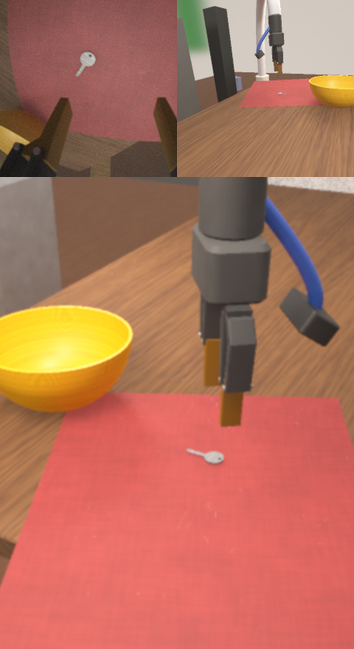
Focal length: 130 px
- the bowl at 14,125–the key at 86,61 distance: 6.4 inches
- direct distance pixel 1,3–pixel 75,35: 5.7 inches
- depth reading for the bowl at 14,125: 7.8 inches
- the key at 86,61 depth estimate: 7.0 inches
